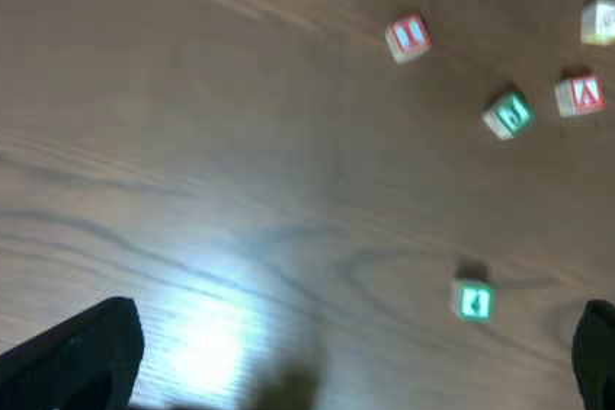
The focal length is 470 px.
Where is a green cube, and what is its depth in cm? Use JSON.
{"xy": [471, 295], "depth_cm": 42.8}
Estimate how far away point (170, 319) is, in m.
0.438
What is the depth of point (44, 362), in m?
0.068
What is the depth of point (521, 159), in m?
0.471
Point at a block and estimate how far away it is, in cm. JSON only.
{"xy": [604, 15], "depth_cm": 45.5}
